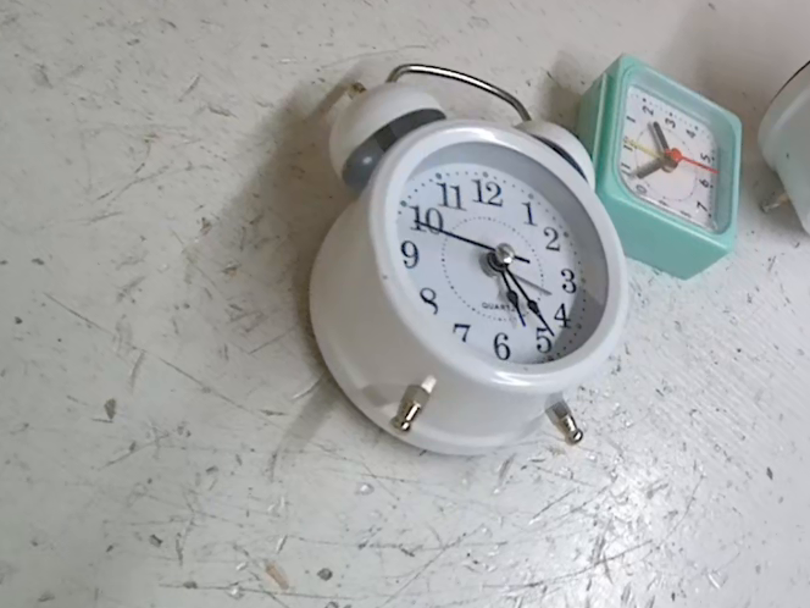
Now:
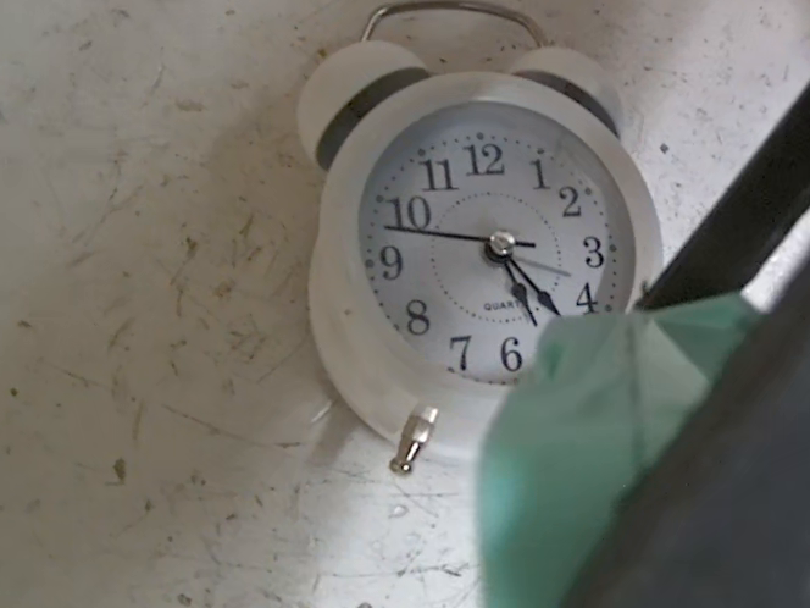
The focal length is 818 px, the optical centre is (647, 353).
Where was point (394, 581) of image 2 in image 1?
[355, 552]
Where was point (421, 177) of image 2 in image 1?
[437, 195]
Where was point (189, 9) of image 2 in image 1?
[229, 34]
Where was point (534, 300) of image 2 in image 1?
[524, 306]
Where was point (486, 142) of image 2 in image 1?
[489, 180]
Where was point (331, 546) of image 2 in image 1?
[300, 510]
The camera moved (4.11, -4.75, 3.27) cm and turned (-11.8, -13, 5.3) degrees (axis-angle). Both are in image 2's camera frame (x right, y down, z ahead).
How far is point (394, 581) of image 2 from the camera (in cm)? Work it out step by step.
Match in image 1: (355, 552)
Lens distortion: small, but non-square pixels can throw off triangulation
Depth by eye ≈ 21.1 cm
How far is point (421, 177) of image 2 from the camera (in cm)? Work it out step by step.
Match in image 1: (437, 195)
Lens distortion: small, but non-square pixels can throw off triangulation
Depth by eye ≈ 19.0 cm
